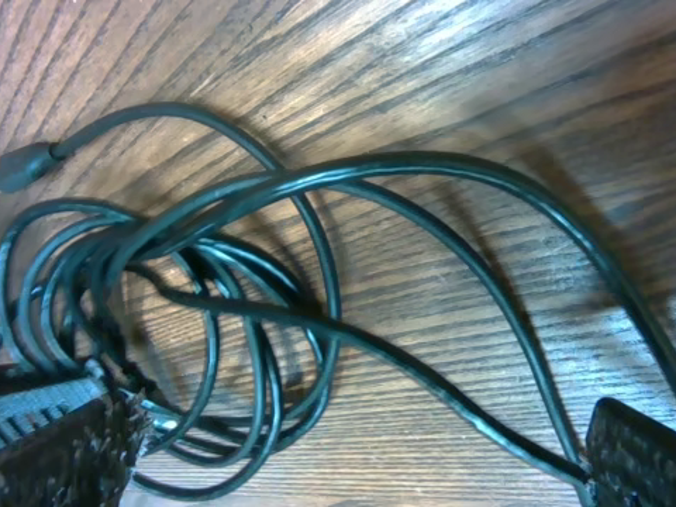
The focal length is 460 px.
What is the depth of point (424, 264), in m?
0.126
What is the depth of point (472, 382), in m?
0.138
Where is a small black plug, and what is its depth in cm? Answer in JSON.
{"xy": [27, 162], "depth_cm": 17.2}
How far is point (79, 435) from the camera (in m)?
0.075
